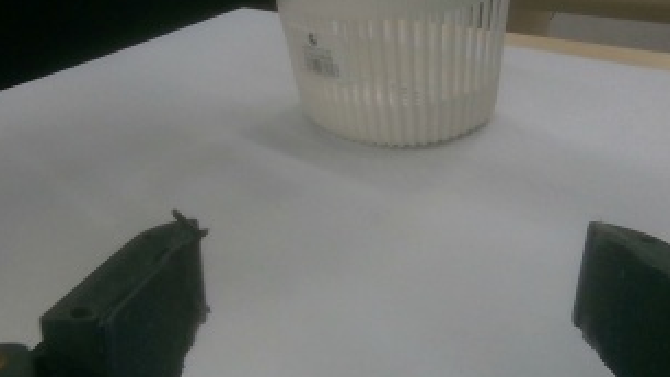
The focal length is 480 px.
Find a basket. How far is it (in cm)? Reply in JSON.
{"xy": [395, 49], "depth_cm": 26.6}
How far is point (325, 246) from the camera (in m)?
0.236
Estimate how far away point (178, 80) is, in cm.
43.2
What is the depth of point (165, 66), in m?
0.462
